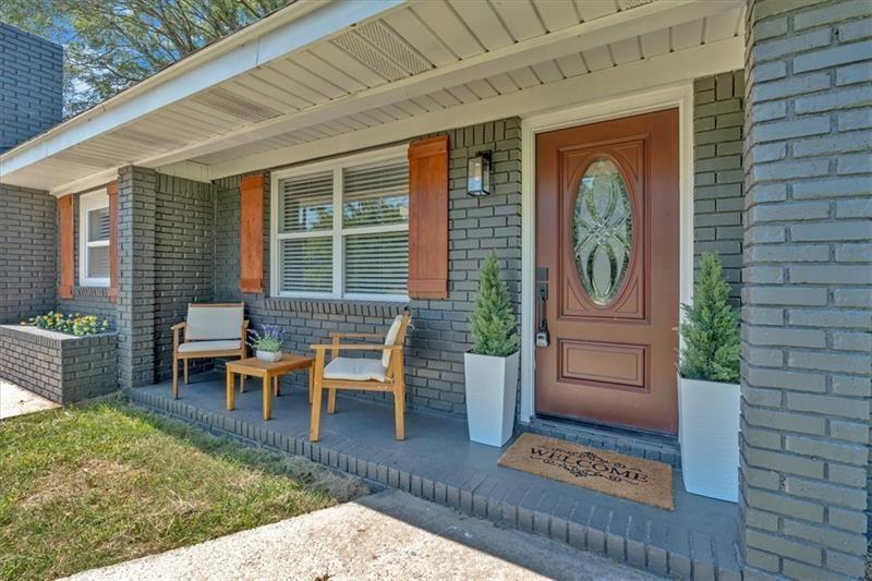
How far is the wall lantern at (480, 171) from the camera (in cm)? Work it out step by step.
Edge pixels: (480, 152), (478, 196)
Real size ≈ 32.0 cm
Apparent size = √((480 − 478)² + (196 − 152)²) = 44 px
Focal length ≈ 430 px
Depth = focal length × real size ÷ apparent size = 430 × 32.0 ÷ 44 = 312.7 cm
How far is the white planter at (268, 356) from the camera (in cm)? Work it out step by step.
Edge pixels: (255, 355), (281, 356)
Real size ≈ 22.0 cm
Apparent size = √((281 − 255)² + (356 − 355)²) = 26 px
Depth = focal length × real size ÷ apparent size = 430 × 22.0 ÷ 26 = 363.8 cm
